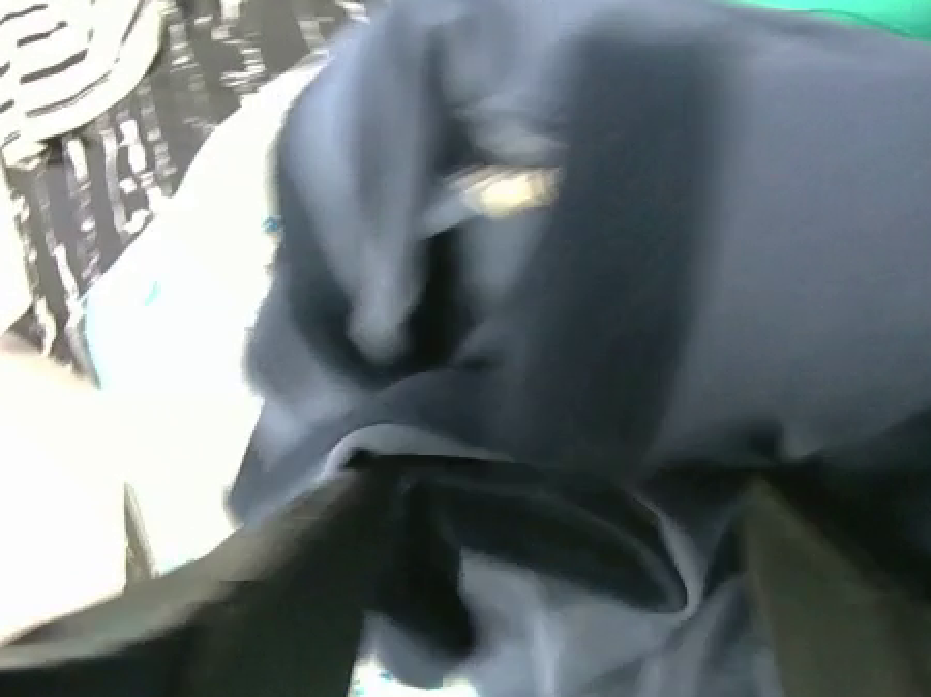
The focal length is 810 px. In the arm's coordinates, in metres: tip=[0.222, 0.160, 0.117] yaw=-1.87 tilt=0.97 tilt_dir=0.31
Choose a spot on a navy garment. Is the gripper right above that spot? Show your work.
Navy garment: pixel (905, 274)
Spot straight below the gripper: (557, 486)
Gap right in the image ≈ 0.063 m
Gap up in the image ≈ 0.038 m
Image right, in the arm's axes = (cos(yaw), sin(yaw)) = (cos(-1.87), sin(-1.87)) = (-0.295, -0.956)
Image up, in the arm's axes = (-sin(yaw), cos(yaw)) = (0.956, -0.295)
Move = gap right × image right + gap up × image up = 0.063 × (-0.295, -0.956) + 0.038 × (0.956, -0.295) = (0.018, -0.071) m
Goal = tip + move = (0.222, 0.160) + (0.018, -0.071) = (0.240, 0.089) m
Length of the move = √(0.018² + (-0.071)²) = 0.073 m
Lined up (within 0.02 m)? 0.073 ≥ 0.02, so no
